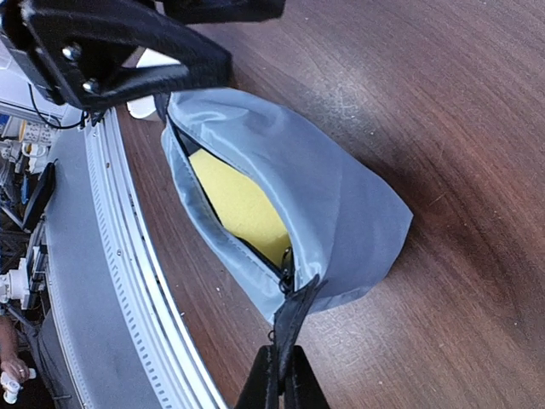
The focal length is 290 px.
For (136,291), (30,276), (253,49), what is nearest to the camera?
(253,49)

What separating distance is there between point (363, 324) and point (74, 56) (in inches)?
9.31

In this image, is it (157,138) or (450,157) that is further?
(157,138)

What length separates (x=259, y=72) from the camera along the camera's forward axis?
0.283 m

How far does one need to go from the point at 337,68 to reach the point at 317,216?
0.183m

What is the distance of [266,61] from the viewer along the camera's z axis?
0.917ft

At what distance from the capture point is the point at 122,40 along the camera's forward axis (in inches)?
2.97

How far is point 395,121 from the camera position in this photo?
0.204 meters

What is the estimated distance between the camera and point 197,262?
11.70 inches

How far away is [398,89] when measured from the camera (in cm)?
20.4

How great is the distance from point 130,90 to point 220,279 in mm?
213

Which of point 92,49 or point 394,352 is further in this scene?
point 394,352

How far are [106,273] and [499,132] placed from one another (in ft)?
1.739

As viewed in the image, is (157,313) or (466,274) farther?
(157,313)

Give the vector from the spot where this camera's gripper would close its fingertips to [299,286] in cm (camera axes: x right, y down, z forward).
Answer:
(0.6, -2.5, 0.7)

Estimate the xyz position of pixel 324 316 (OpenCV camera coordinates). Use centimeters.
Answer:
(3.8, 9.1, 21.6)

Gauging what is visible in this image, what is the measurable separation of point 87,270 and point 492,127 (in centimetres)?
61.9

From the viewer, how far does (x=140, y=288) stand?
13.89 inches

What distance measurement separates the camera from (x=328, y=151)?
0.138m

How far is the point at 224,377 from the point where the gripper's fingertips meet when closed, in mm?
221

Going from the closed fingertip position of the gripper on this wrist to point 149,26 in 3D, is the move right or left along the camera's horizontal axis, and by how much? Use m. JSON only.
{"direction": "left", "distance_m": 0.043}

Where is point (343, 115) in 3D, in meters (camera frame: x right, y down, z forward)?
(0.055, -0.072, 0.228)

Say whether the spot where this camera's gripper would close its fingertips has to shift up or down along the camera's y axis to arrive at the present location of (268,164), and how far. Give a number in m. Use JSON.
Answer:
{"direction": "up", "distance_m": 0.071}

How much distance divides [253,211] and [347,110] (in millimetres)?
137

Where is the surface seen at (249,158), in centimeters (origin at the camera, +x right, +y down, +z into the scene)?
(-1.3, -2.0, 13.0)

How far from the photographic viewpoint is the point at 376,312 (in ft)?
0.640

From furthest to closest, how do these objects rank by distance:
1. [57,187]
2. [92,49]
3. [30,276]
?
[30,276] > [57,187] > [92,49]
